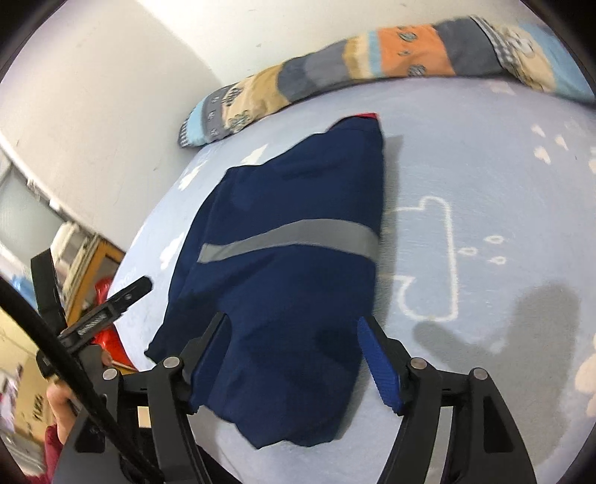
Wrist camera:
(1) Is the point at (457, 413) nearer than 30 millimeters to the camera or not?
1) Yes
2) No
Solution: 2
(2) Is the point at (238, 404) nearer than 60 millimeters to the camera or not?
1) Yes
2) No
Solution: 2
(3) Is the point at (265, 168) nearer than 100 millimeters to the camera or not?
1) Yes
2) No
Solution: 2
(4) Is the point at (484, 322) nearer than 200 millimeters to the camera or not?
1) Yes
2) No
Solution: 1
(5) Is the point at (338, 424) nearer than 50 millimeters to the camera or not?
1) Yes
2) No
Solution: 2
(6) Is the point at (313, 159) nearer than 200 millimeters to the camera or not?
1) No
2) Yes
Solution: 1
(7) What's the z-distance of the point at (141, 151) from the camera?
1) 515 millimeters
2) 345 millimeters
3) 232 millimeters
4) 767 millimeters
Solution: 4
